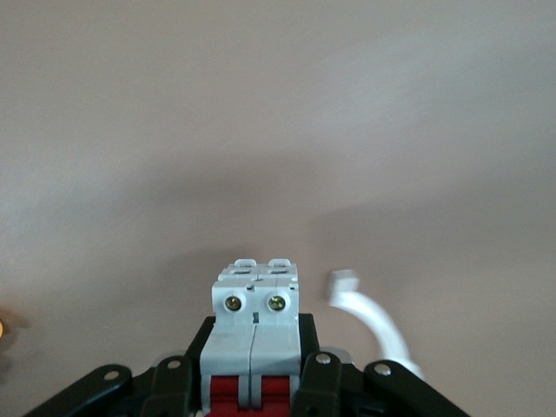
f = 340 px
[INFO] pixel of the circuit breaker: 256,317
[INFO] true distance the spot at 488,165 to the spot at 277,53: 0.168 m
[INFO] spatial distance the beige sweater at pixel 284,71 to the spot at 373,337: can't see any beige sweater
